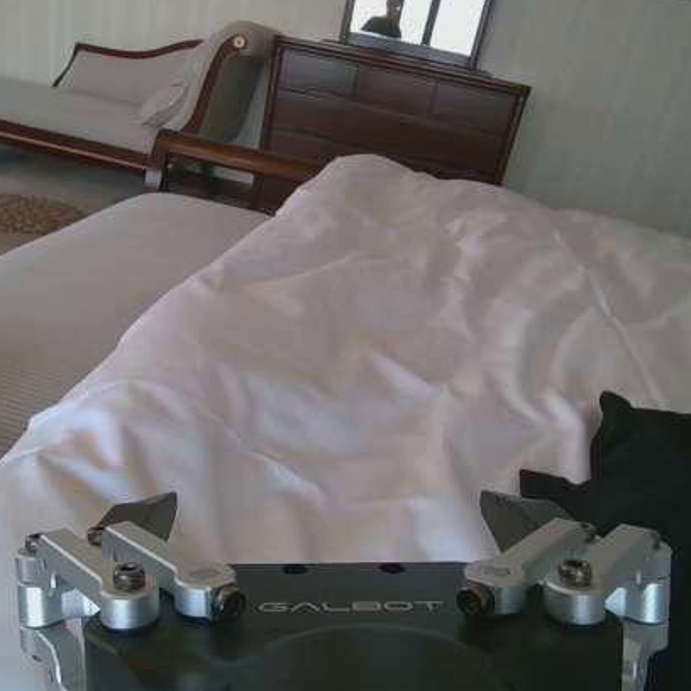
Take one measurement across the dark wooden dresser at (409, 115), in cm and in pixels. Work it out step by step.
Physical size ≈ 113.7 cm
Endpoints: (268, 94), (516, 131)
Size in the image = √((516 − 268)² + (131 − 94)²) = 251 px
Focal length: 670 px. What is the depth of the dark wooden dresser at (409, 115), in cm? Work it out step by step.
Depth = focal length × physical size / size in the image = 670 × 113.7 / 251 = 303.5 cm
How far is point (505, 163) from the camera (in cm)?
302.9
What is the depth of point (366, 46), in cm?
333.6
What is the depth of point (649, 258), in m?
1.205
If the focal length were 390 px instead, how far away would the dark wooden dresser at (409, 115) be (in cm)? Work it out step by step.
Depth = focal length × physical size / size in the image = 390 × 113.7 / 251 = 176.7 cm
